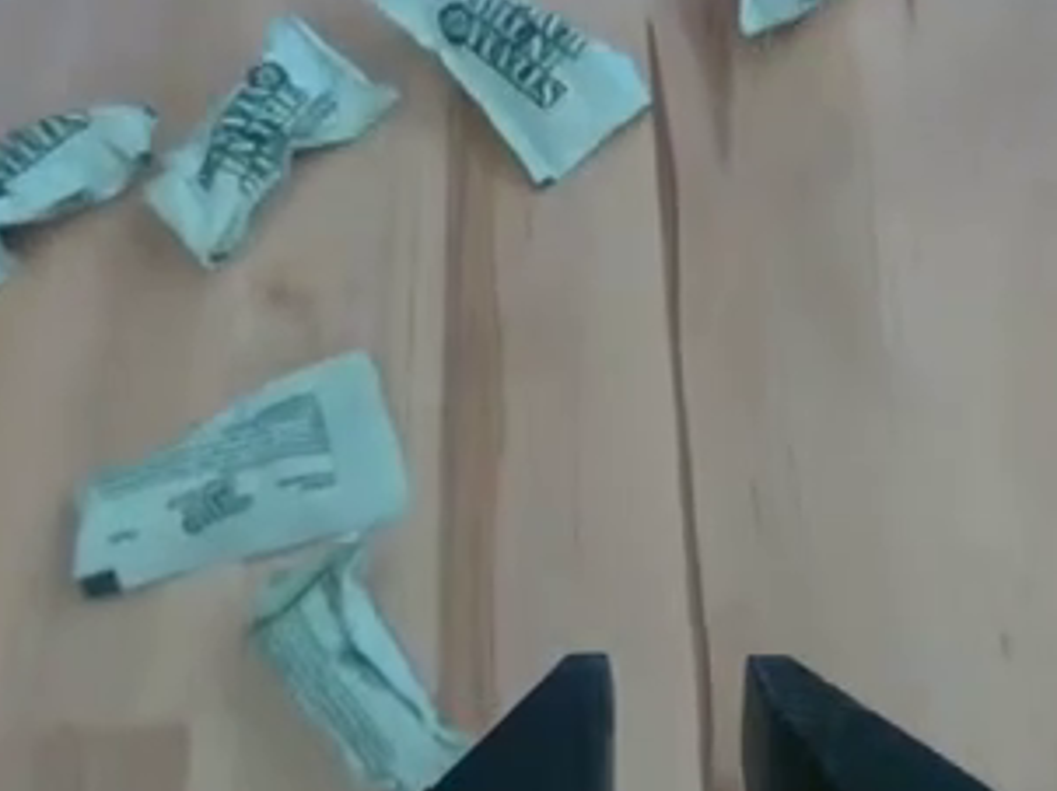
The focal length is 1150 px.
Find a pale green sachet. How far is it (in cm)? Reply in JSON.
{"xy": [285, 477], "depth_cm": 20.8}
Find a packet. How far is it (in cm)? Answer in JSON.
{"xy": [306, 103], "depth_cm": 23.7}
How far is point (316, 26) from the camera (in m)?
0.26
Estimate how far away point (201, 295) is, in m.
0.23
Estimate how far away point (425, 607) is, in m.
0.20
